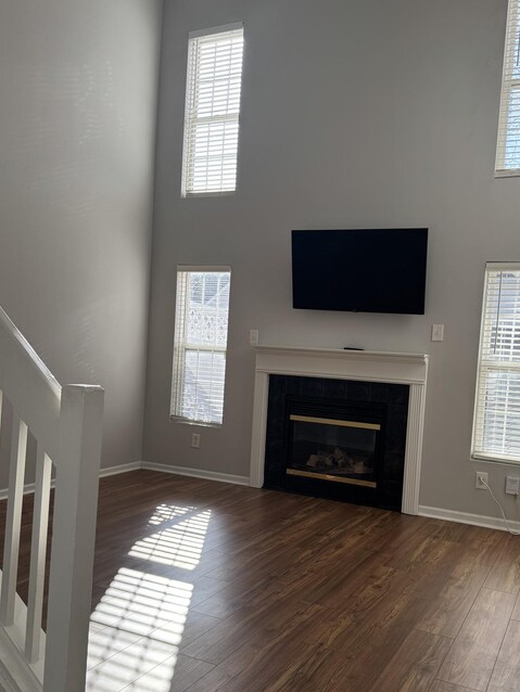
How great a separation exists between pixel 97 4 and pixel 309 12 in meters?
1.74

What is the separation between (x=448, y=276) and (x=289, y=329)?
140cm

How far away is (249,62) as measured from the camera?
5906 mm

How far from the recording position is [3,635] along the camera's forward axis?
5.71 feet

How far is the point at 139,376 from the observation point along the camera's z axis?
6.19 meters

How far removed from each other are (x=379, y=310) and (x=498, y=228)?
106 cm

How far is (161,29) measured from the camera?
6.30 metres

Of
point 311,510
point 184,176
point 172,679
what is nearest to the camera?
point 172,679

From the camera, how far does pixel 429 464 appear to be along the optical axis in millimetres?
5020

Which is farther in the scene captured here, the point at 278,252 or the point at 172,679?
the point at 278,252

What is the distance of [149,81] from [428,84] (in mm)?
2550

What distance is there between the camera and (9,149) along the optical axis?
463 centimetres

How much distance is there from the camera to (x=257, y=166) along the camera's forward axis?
5.83 m

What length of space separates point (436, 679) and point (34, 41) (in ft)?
15.6

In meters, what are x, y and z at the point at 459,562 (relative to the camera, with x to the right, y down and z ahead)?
(1.22, 1.32, 3.92)

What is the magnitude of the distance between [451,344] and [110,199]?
3.08 meters

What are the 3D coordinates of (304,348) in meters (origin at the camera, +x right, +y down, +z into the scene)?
(0.37, 0.02, 5.40)

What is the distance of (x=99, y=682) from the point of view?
2286mm

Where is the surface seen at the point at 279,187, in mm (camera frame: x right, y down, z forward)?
(170, -1365, 5724)

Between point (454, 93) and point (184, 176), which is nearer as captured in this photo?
point (454, 93)

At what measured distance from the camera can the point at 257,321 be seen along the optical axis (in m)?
5.78

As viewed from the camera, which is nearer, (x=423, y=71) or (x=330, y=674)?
(x=330, y=674)

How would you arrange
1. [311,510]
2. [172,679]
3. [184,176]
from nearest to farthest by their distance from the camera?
[172,679] → [311,510] → [184,176]
